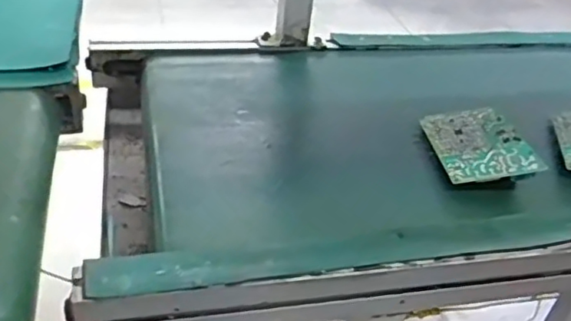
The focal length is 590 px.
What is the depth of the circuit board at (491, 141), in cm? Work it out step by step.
Endpoints: (419, 119), (547, 168)
True size ~ 15.5 cm
Size in pixels = sqrt((547 - 419)**2 + (168 - 119)**2) = 137 px
Distance = focal length * true size / size in pixels = 590 * 15.5 / 137 = 66.8 cm
